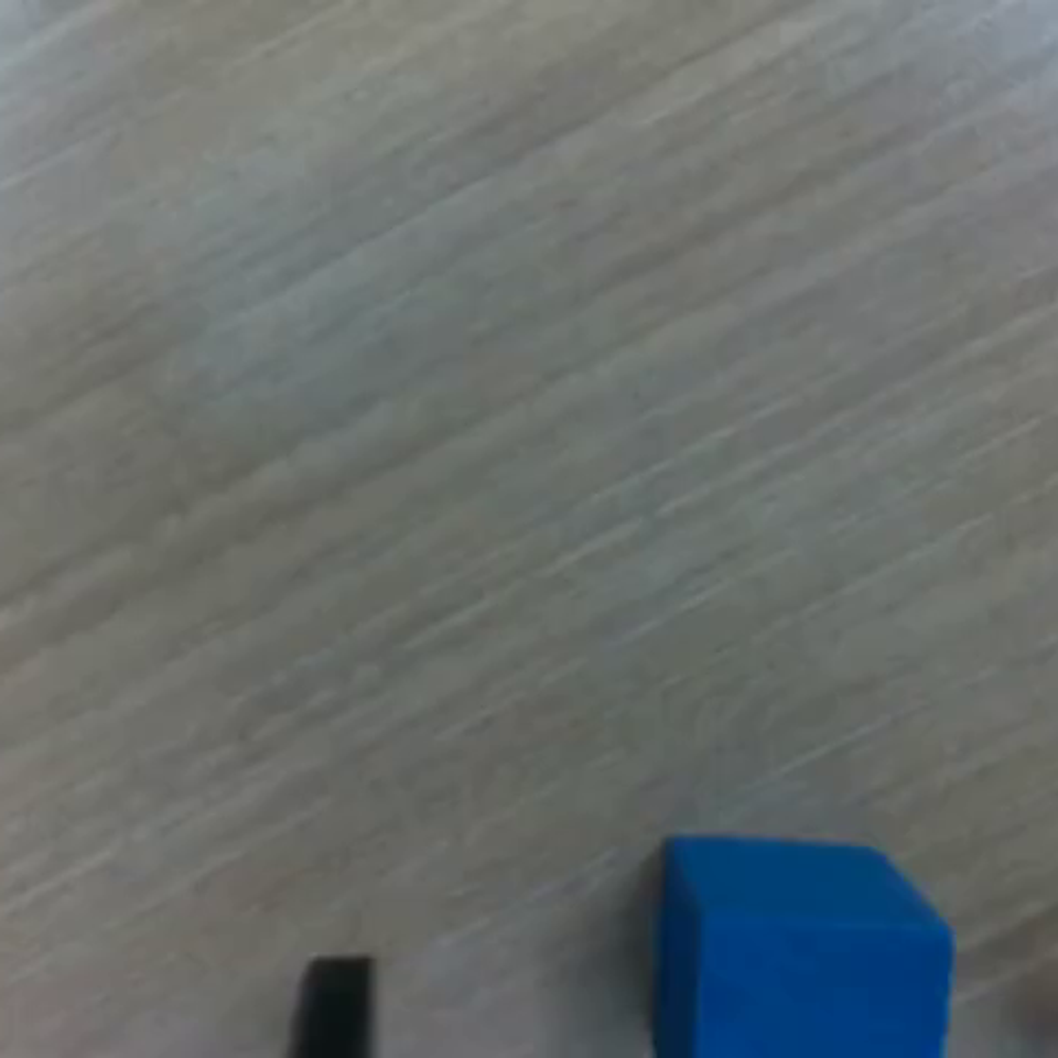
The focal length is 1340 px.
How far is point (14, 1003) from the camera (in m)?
0.161
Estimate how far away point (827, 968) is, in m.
0.136
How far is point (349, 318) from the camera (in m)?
0.154
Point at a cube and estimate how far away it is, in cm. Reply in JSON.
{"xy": [799, 948], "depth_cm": 13.6}
